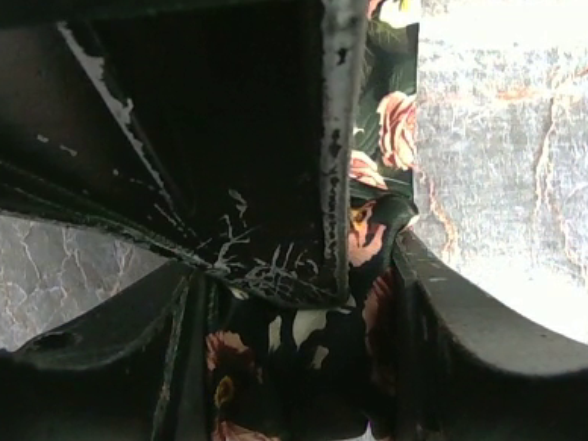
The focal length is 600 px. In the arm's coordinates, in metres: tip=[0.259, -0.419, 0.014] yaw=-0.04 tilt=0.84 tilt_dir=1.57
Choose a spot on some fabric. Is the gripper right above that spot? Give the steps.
Fabric: pixel (299, 379)
Spot straight below the gripper: (306, 228)
Offset right in the image ≈ 0.001 m
Offset up in the image ≈ -0.023 m
Image right, in the arm's axes = (cos(yaw), sin(yaw)) = (cos(-0.04), sin(-0.04)) = (0.999, -0.040)
Image up, in the arm's axes = (-sin(yaw), cos(yaw)) = (0.040, 0.999)
Move = offset right × image right + offset up × image up = 0.001 × (0.999, -0.040) + (-0.023) × (0.040, 0.999) = (0.000, -0.023) m
Target = tip + move = (0.259, -0.419) + (0.000, -0.023) = (0.259, -0.442) m
Distance to move = √(0.000² + (-0.023)²) = 0.023 m
Lined up (within 0.02 m)? 0.023 ≥ 0.02, so no
